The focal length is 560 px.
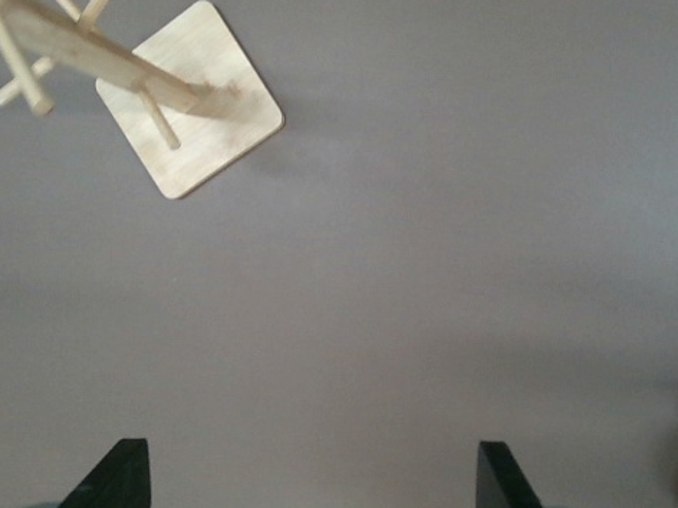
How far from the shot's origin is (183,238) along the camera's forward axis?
2.077ft

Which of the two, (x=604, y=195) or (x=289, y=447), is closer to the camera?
(x=604, y=195)

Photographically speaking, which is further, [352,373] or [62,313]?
[62,313]

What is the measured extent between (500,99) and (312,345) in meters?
0.33

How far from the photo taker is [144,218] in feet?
2.09

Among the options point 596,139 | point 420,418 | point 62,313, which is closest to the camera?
point 596,139

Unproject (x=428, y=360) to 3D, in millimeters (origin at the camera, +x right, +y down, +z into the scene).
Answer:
(98, 117, 605)

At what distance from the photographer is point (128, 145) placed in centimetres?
63.5

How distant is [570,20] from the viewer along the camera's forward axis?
0.56m

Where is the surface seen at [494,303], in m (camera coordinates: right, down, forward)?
(0.167, 0.053, 0.592)

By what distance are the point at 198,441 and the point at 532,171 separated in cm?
48.1

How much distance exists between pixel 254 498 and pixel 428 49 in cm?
53.8

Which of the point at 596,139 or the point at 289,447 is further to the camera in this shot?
the point at 289,447

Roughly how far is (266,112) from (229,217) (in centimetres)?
12.2

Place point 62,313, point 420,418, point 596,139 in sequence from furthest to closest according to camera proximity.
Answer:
1. point 62,313
2. point 420,418
3. point 596,139

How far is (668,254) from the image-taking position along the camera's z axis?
565 millimetres

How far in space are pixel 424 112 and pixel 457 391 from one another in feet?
0.99

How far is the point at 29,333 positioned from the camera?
666 mm

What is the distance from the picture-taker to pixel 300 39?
60.0cm

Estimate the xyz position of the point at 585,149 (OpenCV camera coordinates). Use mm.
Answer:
(254, -107, 569)

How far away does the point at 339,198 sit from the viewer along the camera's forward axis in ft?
1.99

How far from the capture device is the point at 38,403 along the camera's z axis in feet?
2.20

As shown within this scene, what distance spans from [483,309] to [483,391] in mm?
90
